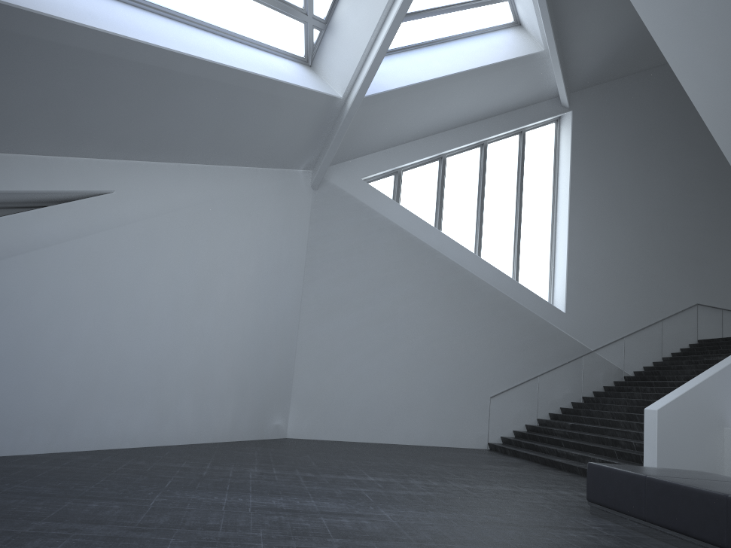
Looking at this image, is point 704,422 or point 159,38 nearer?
point 159,38

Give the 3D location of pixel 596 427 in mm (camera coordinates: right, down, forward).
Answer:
(4957, 3301, 14377)

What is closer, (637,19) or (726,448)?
(726,448)

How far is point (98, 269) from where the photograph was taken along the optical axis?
927 cm

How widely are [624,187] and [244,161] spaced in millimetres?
12205

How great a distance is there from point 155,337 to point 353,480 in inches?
156

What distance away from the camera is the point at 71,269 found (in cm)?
882

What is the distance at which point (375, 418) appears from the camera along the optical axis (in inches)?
604

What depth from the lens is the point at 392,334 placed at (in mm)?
15781

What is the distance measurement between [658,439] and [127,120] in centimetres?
903

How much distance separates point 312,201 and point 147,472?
8.65 m

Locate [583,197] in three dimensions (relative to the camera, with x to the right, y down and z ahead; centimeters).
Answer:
(617, -217, 1895)

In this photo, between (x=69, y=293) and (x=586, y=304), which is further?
(x=586, y=304)

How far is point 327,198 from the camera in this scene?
15462 millimetres

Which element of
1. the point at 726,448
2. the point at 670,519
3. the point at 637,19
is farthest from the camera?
the point at 637,19

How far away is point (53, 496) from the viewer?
5818 mm

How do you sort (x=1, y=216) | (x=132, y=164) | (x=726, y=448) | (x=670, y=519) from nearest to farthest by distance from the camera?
(x=670, y=519), (x=1, y=216), (x=132, y=164), (x=726, y=448)

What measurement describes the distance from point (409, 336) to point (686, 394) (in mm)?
6760

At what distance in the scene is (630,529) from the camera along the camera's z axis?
685 centimetres

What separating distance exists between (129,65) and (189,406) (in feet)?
18.3

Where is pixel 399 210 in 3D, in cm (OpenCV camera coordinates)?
(83, -155, 1626)

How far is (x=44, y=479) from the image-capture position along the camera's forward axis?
663 centimetres

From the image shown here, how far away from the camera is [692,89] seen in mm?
11618
